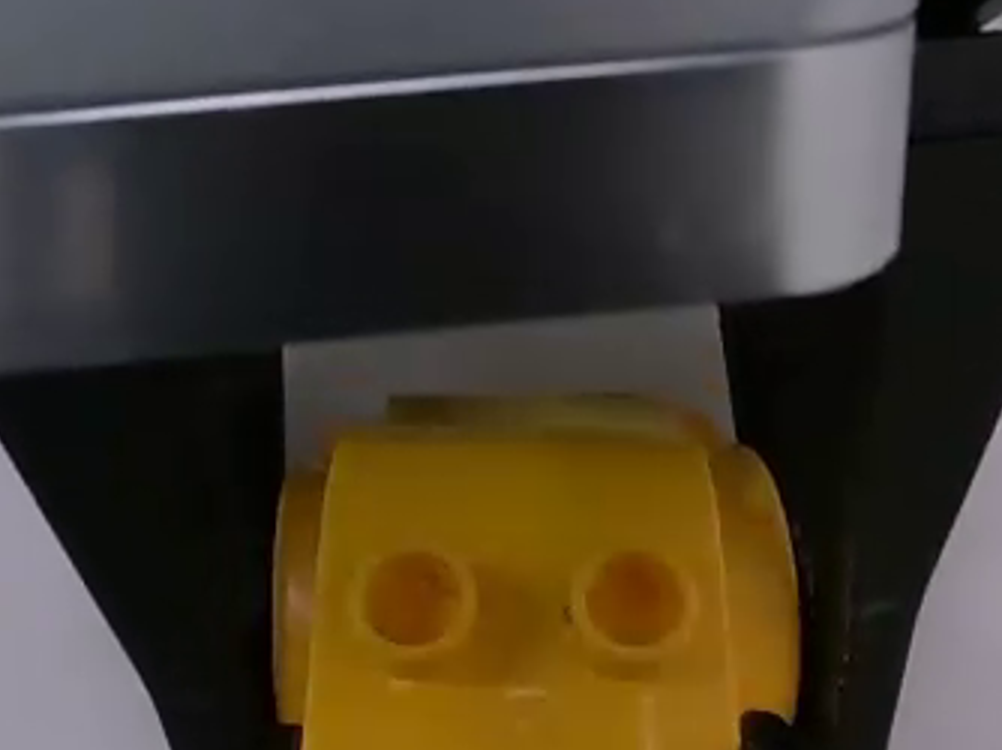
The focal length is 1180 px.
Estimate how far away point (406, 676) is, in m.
0.09
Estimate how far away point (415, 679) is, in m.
0.09
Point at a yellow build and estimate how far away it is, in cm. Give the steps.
Pixel: (538, 595)
Opposite edges: (304, 730), (736, 730)
Span in pixels = 736 − 304 = 432 px
Physical span ≈ 3.2 cm
Depth = focal length × physical span ÷ span in pixels = 1180 × 3.2 ÷ 432 = 8.7 cm
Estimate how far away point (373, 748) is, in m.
0.09
